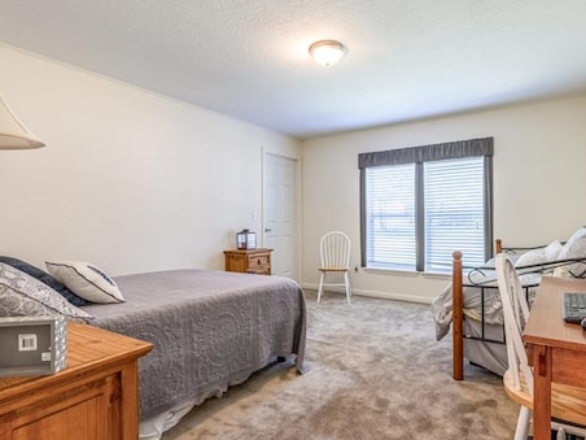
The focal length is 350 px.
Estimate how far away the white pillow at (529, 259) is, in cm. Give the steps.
Opposite edges: (515, 262), (544, 256)
Physical size ≈ 25.7 cm
Apparent size = sqrt((544 - 515)^2 + (262 - 256)^2) = 30 px
Depth = focal length * physical size / apparent size = 350 * 25.7 / 30 = 299.8 cm
